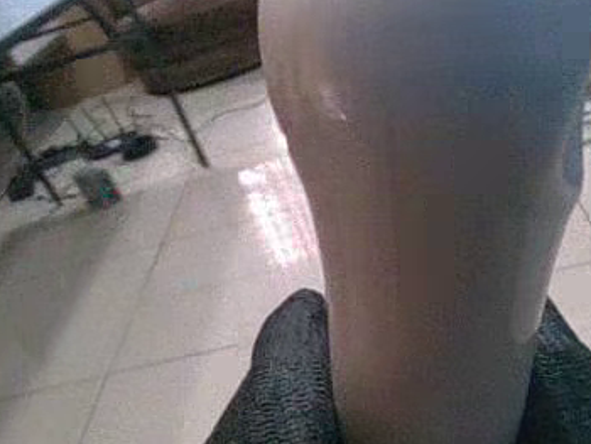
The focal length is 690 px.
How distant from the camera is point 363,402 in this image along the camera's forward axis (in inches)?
2.44

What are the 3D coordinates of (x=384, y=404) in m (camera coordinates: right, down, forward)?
(0.008, 0.016, 0.060)

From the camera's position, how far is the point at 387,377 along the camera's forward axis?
59mm

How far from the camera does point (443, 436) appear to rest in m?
0.060

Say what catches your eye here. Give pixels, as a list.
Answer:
- broom handle (429,193)

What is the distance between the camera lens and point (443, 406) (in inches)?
2.30

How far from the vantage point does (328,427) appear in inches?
2.52

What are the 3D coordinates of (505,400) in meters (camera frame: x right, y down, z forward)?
(0.020, 0.017, 0.062)

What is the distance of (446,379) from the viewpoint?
0.188ft

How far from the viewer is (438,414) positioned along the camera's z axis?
0.059m

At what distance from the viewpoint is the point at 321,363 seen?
0.228ft
